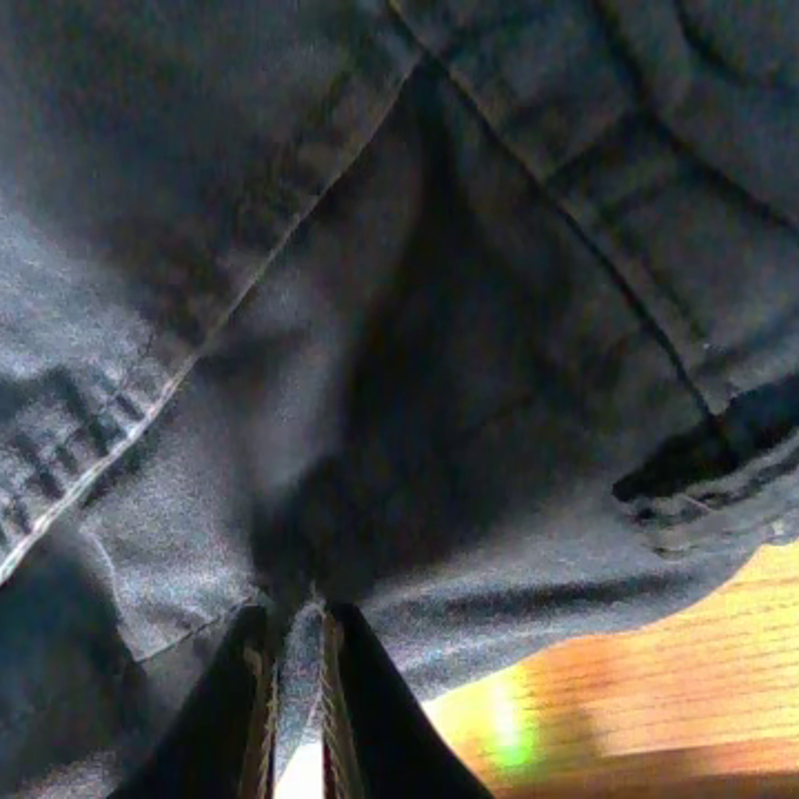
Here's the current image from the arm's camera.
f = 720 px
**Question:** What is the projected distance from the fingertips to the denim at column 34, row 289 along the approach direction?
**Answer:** 1.6 inches

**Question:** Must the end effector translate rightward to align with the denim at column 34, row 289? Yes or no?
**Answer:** no

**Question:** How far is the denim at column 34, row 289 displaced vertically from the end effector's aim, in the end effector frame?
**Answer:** 1.5 inches up

